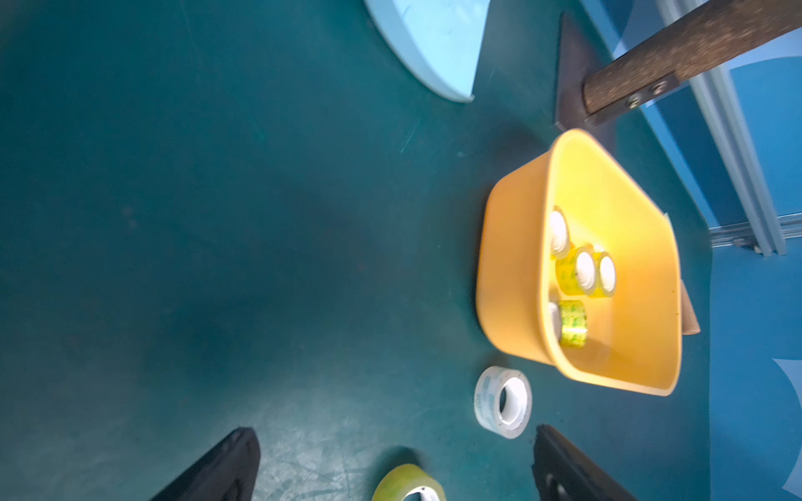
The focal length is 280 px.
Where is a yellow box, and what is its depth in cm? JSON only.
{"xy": [630, 355], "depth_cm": 28.8}
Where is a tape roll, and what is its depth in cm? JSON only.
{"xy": [505, 421], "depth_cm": 20.8}
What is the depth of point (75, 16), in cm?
11.0
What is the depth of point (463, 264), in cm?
21.0
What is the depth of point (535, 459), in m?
0.098
